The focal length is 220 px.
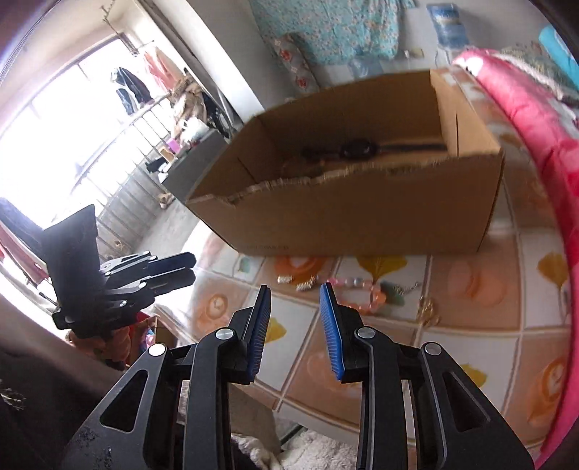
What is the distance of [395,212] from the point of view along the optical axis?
13.3 cm

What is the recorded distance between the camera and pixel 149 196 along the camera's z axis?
2.102 metres

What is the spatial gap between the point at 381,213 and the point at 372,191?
0.068 feet

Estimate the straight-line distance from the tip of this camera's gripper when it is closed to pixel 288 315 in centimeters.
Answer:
8.9

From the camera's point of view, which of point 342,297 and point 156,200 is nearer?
point 342,297

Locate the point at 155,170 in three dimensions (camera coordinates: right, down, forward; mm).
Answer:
(-1291, -620, 1685)

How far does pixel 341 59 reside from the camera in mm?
1422

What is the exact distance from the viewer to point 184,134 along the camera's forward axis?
5.005 ft

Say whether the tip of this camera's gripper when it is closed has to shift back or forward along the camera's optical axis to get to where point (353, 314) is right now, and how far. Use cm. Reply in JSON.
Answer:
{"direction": "back", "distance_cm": 3.8}

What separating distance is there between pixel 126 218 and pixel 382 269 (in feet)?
8.423

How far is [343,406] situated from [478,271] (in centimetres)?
15.7

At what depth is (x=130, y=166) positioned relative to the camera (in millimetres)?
1837

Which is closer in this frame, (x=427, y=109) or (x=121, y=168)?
(x=427, y=109)

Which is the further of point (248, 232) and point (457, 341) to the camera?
point (248, 232)

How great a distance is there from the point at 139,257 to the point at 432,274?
0.947ft

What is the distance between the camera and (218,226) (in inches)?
9.54

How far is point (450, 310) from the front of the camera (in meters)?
0.140

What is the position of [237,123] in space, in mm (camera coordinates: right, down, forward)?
(-517, -1014, 1748)

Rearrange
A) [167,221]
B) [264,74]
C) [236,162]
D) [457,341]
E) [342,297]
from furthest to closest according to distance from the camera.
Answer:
[167,221] → [264,74] → [236,162] → [342,297] → [457,341]

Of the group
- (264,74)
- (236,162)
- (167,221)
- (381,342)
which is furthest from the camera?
(167,221)

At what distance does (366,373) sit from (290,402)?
135mm

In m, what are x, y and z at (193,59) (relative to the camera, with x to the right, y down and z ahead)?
(-0.838, -1.458, 1.236)

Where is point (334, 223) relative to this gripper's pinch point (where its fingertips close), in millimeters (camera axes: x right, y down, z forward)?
(28, -47, 39)

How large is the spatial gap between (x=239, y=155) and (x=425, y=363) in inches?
12.94

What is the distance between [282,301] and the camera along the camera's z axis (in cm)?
22.3

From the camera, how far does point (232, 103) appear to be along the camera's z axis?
159.2 centimetres

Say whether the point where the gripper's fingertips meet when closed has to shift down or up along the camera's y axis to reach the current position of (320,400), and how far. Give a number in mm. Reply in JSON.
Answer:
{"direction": "down", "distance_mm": 95}
